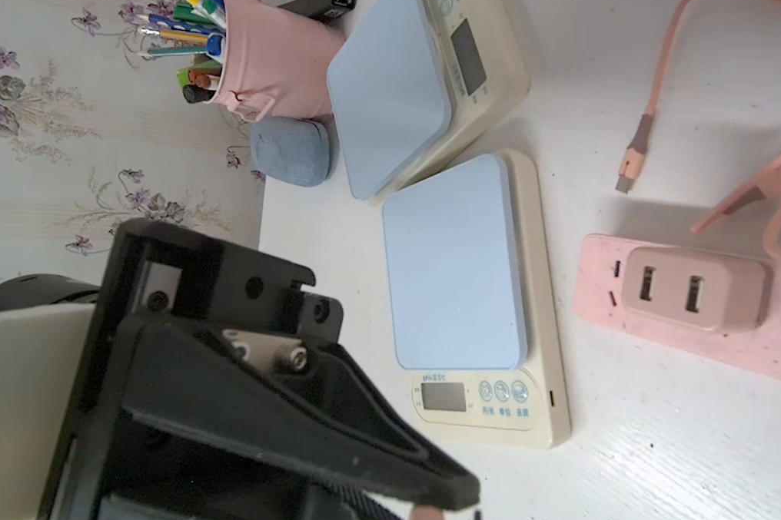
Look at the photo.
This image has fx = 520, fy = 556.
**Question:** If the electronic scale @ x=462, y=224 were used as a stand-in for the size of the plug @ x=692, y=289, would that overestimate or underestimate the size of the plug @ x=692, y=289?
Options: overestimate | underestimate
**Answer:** overestimate

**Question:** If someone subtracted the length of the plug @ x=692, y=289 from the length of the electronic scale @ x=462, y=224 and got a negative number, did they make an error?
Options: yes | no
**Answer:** yes

